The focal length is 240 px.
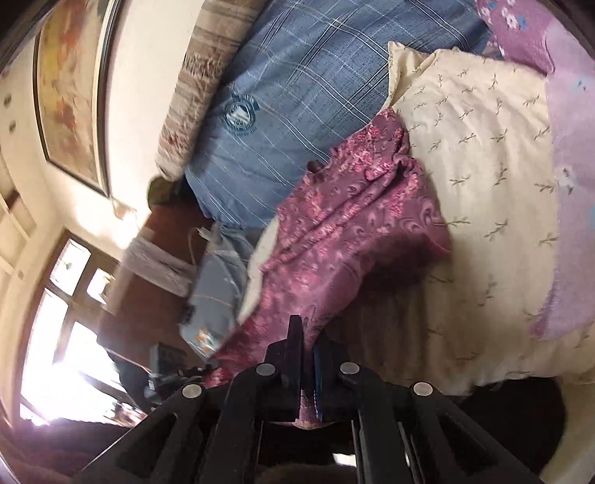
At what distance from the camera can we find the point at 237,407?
0.06 metres

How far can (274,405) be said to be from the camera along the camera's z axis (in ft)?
0.21

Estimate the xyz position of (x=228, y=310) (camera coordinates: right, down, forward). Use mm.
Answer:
(-223, 219, 730)

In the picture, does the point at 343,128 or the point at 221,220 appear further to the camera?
the point at 221,220

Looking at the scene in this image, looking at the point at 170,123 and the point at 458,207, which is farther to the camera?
the point at 170,123

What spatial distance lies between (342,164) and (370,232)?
233mm

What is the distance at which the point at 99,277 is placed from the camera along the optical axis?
2.15m

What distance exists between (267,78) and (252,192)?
1.250ft

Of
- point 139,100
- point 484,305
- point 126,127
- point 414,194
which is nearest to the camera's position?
point 484,305

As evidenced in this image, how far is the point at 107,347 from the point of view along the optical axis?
0.66m

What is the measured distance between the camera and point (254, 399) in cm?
6.0

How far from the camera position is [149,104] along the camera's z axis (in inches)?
31.80

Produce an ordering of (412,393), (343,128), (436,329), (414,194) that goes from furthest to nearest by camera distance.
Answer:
(343,128) → (414,194) → (436,329) → (412,393)

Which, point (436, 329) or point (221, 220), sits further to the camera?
point (221, 220)

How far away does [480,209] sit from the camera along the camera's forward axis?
0.16 metres

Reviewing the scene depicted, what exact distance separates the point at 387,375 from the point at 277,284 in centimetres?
31.9

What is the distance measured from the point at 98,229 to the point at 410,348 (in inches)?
122.57

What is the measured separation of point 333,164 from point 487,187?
0.36m

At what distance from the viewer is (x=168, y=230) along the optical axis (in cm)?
97.1

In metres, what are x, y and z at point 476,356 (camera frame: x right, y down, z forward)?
(0.139, 0.086, 0.131)

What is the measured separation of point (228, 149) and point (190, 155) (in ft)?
0.51

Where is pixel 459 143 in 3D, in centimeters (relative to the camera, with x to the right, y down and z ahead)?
(18.1, -11.5, 21.0)

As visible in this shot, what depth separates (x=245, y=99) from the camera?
0.57m
